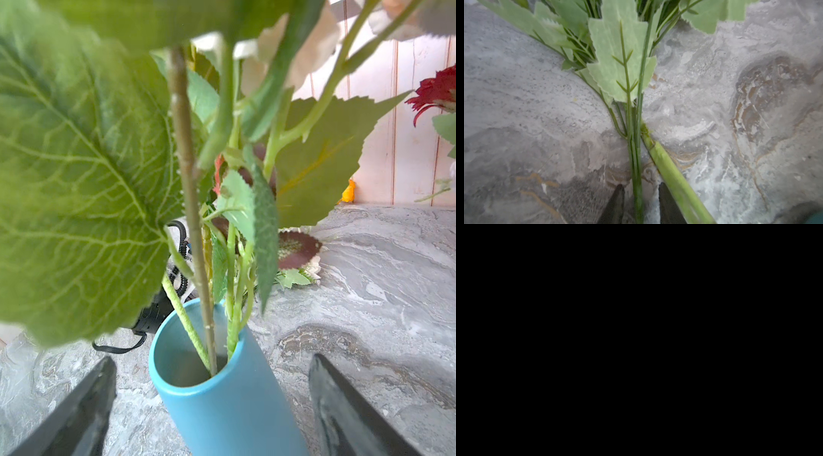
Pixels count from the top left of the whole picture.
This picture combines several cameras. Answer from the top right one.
Q1. If I drew a straight line from pixel x=529, y=77 to the thicker pale-green stem at x=678, y=183, how long would it be? Tell me briefly.
A1. I'd say 0.135 meters.

Q2. Can you estimate how far pixel x=746, y=102 is from the thin green stem at x=637, y=157? Tell me briefly.
A2. It's about 0.117 meters.

Q3. Tell me the distance from the camera to the thicker pale-green stem at x=678, y=183. Tell me briefly.
A3. Close to 0.091 meters.

Q4. Camera-to-pixel x=542, y=195 range? Tell me briefly.
A4. Roughly 0.088 meters from the viewpoint.

